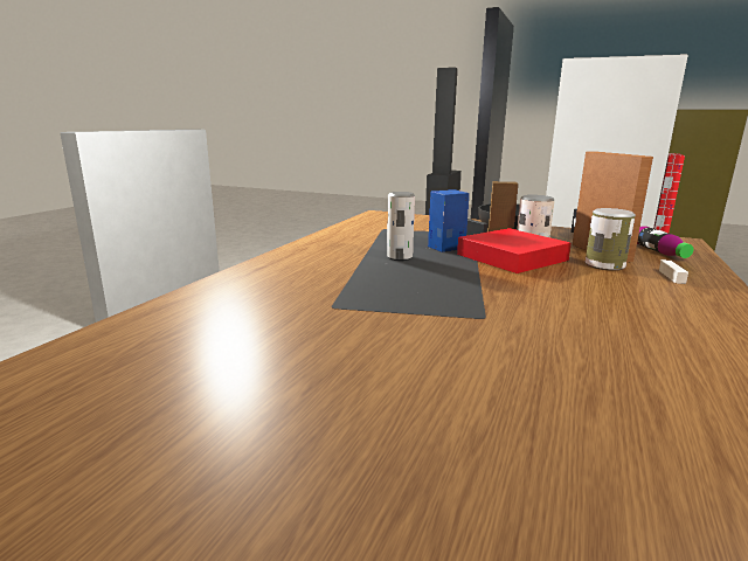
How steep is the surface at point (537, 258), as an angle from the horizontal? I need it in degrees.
about 90 degrees
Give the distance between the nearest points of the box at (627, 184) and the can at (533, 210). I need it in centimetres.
about 5.3 centimetres
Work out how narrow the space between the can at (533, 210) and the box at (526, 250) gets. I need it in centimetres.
about 1.7 centimetres
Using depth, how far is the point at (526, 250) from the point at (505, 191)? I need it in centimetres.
about 24.0 centimetres
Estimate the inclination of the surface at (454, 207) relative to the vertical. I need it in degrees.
about 0 degrees
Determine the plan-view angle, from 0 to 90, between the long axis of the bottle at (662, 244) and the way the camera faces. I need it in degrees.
about 7 degrees
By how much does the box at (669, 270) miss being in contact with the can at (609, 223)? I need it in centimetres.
about 5.9 centimetres
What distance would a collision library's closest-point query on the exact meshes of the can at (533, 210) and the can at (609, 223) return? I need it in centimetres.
about 12.0 centimetres
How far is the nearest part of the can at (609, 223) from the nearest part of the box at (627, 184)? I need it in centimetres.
about 1.4 centimetres
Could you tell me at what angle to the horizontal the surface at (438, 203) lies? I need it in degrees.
about 89 degrees
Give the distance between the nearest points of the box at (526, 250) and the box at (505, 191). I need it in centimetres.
about 2.6 centimetres
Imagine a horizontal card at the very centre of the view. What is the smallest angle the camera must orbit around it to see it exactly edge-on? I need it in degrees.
about 19 degrees
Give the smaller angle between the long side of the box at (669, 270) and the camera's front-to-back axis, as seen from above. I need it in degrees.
about 9 degrees
